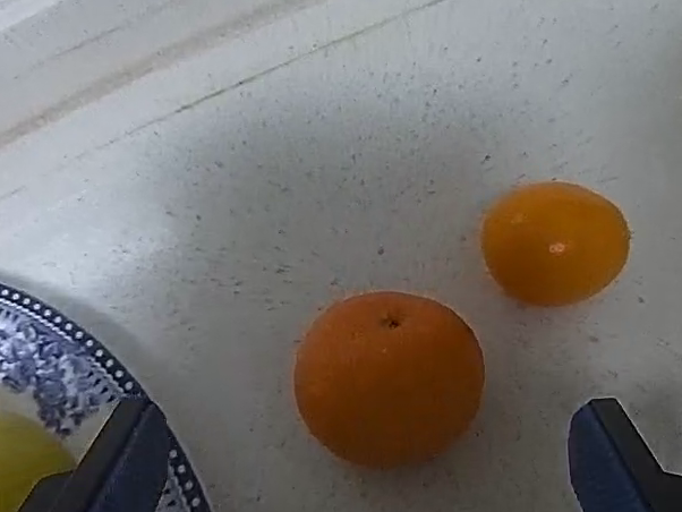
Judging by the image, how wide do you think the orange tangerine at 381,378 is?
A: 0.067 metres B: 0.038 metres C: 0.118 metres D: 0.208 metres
B

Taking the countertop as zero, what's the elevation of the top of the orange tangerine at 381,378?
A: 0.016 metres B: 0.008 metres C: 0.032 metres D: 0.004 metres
C

